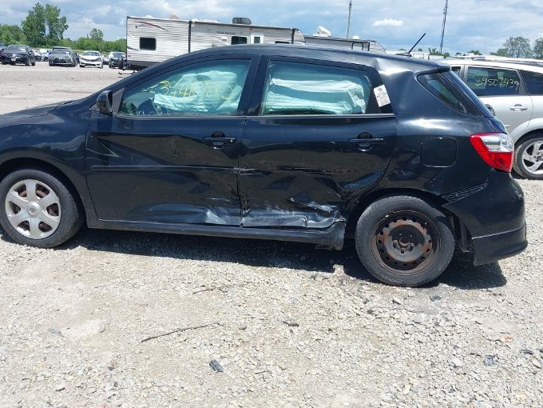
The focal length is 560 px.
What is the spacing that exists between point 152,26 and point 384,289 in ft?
89.2

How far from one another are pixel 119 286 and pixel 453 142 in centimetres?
276

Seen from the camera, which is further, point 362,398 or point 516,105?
point 516,105

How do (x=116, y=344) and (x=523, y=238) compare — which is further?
(x=523, y=238)

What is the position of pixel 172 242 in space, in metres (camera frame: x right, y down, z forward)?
(-0.92, 0.36, 5.17)

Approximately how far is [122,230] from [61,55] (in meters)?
44.6

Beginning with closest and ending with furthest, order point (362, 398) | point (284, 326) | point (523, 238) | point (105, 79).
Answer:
point (362, 398)
point (284, 326)
point (523, 238)
point (105, 79)

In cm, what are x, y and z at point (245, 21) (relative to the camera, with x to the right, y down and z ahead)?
(-136, -958, 2899)

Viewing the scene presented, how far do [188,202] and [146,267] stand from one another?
0.65 metres

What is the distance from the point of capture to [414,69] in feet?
14.4

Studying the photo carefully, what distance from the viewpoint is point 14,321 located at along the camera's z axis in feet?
12.1

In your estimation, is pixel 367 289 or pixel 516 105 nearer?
pixel 367 289

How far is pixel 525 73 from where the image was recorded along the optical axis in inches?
350

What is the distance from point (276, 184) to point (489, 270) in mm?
2099

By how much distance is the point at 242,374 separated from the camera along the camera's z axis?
10.7 ft

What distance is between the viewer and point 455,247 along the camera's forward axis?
189 inches

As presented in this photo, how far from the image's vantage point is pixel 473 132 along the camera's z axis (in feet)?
13.9

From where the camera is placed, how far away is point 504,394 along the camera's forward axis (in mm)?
3226

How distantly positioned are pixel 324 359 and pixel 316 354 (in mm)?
73

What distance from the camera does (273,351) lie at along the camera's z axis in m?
3.52

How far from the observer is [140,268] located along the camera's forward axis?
4590 millimetres

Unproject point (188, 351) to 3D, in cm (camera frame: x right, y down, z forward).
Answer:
(-52, 91, 346)

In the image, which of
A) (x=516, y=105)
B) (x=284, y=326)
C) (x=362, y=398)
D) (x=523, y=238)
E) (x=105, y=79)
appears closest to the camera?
(x=362, y=398)
